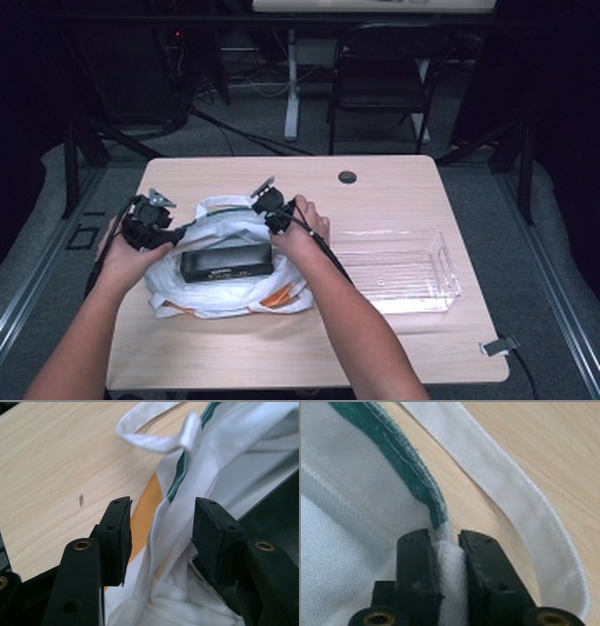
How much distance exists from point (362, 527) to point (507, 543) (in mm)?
102

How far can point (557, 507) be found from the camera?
23.7 centimetres

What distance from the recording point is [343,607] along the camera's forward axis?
0.396ft

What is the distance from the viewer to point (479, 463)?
0.223m

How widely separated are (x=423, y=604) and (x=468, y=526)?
0.441 feet

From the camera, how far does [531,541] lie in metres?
0.221

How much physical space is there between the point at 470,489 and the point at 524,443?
5.3cm

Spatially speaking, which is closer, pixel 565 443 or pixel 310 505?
pixel 310 505

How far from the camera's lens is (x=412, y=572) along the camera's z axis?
0.272ft

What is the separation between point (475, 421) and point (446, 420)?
17mm

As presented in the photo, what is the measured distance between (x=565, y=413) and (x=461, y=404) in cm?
7.7

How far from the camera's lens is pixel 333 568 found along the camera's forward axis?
0.125 m

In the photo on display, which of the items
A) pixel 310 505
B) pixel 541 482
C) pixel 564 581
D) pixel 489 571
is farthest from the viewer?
pixel 541 482

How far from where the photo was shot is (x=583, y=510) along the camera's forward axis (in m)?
0.244

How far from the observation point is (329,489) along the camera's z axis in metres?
0.136

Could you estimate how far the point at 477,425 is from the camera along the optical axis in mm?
225

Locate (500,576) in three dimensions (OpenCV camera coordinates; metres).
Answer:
(0.011, 0.014, 0.083)

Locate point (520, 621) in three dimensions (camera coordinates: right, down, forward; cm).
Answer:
(1.3, 2.1, 7.3)

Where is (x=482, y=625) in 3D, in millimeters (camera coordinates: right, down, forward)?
(7, 23, 78)

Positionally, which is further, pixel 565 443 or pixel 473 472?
pixel 565 443

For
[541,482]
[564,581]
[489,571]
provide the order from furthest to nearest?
1. [541,482]
2. [564,581]
3. [489,571]

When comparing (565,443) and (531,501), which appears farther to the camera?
(565,443)

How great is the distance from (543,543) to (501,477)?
0.044 meters
